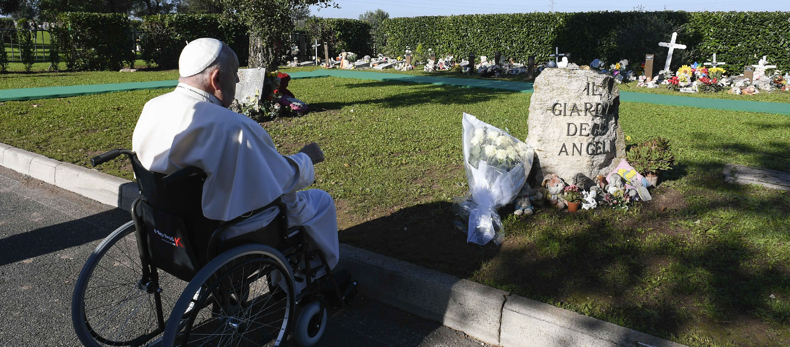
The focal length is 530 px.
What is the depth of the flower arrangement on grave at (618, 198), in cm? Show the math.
Edge pixels: (603, 198), (630, 198)
Actual size ≈ 20.8 cm
Apparent size = 630 - 603 = 27 px
Depth = focal length · actual size / apparent size = 530 · 20.8 / 27 = 408.3 cm
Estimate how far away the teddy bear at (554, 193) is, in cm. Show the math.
Edge pixels: (547, 174), (564, 208)
Actual size ≈ 30.0 cm
Apparent size = √((564 - 547)² + (208 - 174)²) = 38 px
Depth = focal length · actual size / apparent size = 530 · 30.0 / 38 = 418.4 cm
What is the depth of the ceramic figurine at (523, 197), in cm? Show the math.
Edge pixels: (525, 182), (527, 215)
Actual size ≈ 25.3 cm
Apparent size = √((527 - 525)² + (215 - 182)²) = 33 px
Depth = focal length · actual size / apparent size = 530 · 25.3 / 33 = 406.3 cm
